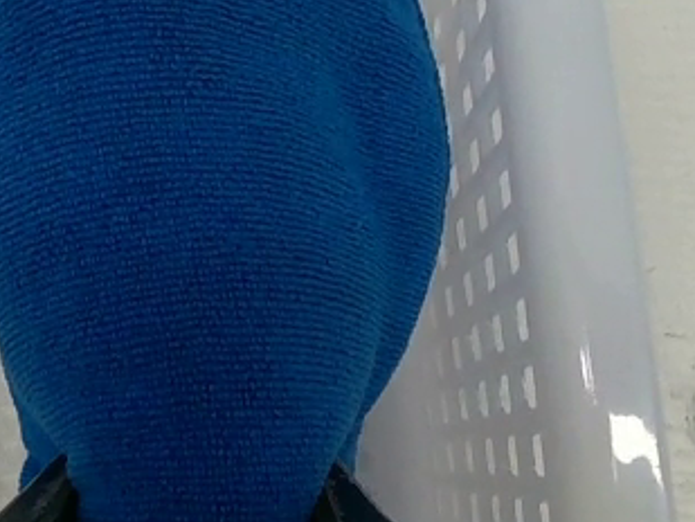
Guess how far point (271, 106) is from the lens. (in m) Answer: 0.113 meters
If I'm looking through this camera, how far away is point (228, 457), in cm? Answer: 10.4 centimeters
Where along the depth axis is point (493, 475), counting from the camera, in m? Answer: 0.219 meters
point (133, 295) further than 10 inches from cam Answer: Nope
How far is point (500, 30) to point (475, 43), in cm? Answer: 0.7 centimeters
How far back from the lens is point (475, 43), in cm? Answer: 24.1 centimeters
